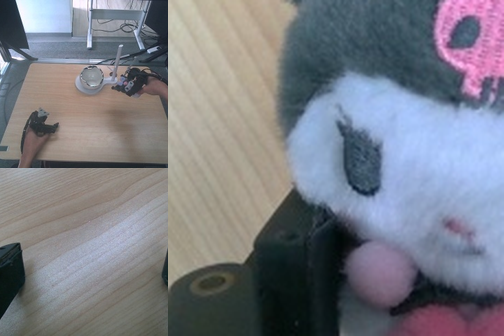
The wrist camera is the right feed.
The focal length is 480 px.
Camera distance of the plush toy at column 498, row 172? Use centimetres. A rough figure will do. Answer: approx. 6 centimetres
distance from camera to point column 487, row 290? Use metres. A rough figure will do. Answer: approx. 0.07 metres
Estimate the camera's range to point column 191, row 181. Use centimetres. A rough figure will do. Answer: approx. 26 centimetres
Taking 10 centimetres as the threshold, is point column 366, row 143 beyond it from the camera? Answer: no
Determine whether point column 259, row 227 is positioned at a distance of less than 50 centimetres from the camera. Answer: yes
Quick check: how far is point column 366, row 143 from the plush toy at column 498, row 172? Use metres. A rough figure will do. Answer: approx. 0.02 metres
